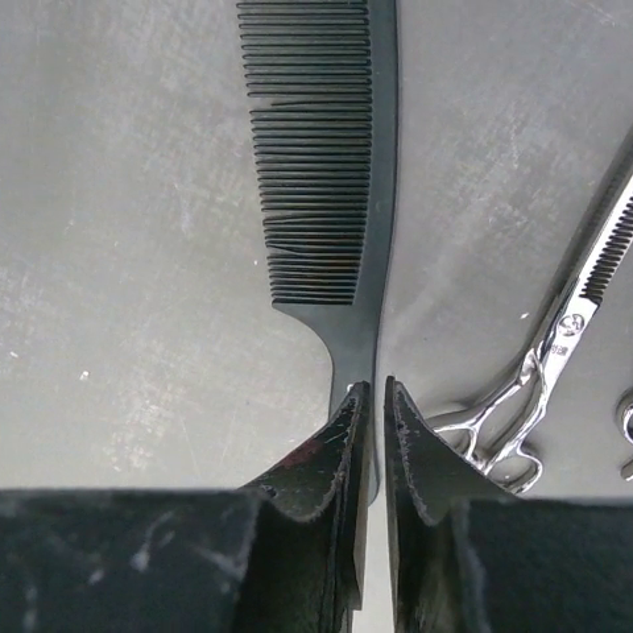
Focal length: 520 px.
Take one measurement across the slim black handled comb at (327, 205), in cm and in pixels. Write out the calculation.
Real size: about 3.5 cm
Opposite edges: (263, 205), (393, 205)
Size in pixels = 393 - 263 = 130 px
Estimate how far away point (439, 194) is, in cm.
14.0
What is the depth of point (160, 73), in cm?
12.2
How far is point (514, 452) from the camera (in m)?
0.18
